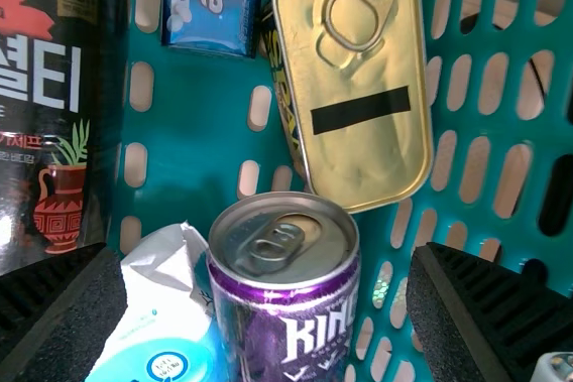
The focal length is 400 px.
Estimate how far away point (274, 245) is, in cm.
13.4
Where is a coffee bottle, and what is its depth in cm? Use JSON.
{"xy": [37, 124], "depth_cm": 11.9}
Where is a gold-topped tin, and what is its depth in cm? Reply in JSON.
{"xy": [363, 104], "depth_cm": 15.7}
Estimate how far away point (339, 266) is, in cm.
12.7
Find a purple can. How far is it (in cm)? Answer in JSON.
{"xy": [294, 378], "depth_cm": 14.7}
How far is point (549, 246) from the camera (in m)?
0.121
